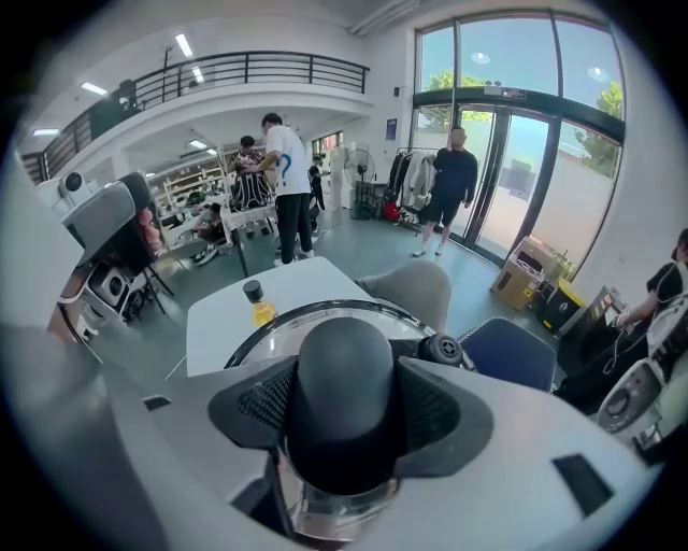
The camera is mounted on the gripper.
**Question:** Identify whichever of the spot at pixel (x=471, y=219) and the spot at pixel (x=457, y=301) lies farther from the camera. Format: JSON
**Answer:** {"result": "spot at pixel (x=471, y=219)"}

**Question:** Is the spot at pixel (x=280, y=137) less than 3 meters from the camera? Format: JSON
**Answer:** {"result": true}

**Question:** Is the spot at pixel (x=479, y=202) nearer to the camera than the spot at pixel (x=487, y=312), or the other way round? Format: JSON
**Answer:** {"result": "spot at pixel (x=487, y=312)"}

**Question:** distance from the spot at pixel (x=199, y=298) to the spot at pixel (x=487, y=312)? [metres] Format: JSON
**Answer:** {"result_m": 3.84}

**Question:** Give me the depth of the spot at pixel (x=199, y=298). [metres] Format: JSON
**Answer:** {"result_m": 1.80}

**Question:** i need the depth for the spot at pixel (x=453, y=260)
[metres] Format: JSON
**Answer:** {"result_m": 2.54}

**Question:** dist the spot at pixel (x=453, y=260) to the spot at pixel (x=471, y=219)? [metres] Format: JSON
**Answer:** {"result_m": 1.05}

